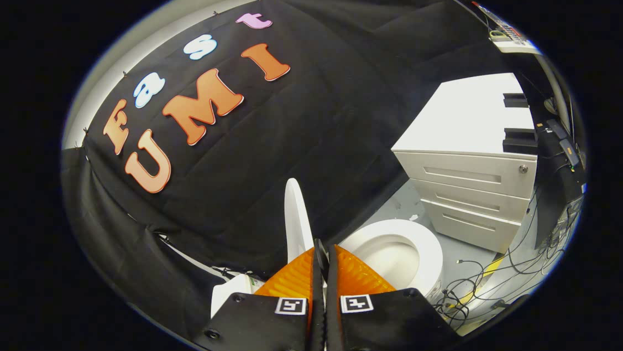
Operator: Let me know the depth of the white cistern at <227, 289>. I need it in centimetres.
Robot: 45.8 centimeters
Operator: Let me know the depth of the point at <207, 280>. I need it in centimetres.
Robot: 88.1 centimeters
Operator: Let me know the depth of the point at <234, 225>. I need it in centimetres.
Robot: 99.0 centimeters
Operator: Let me know the depth of the point at <383, 176>. I need it in centimetres.
Robot: 122.3 centimeters
Operator: Let me know the depth of the point at <200, 276>. I need it in centimetres.
Robot: 86.1 centimeters
